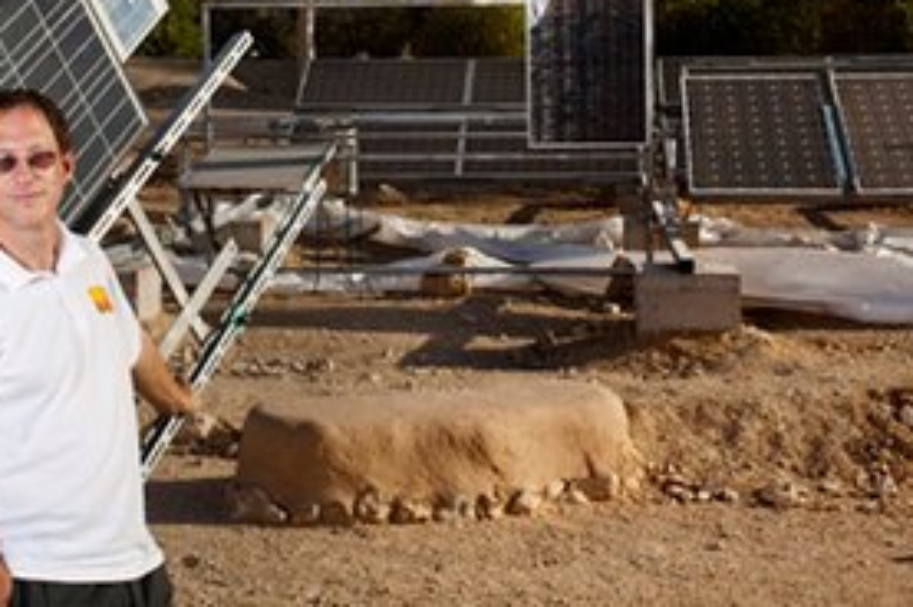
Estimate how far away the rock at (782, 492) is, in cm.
928.1
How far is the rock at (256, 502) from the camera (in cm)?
869.9
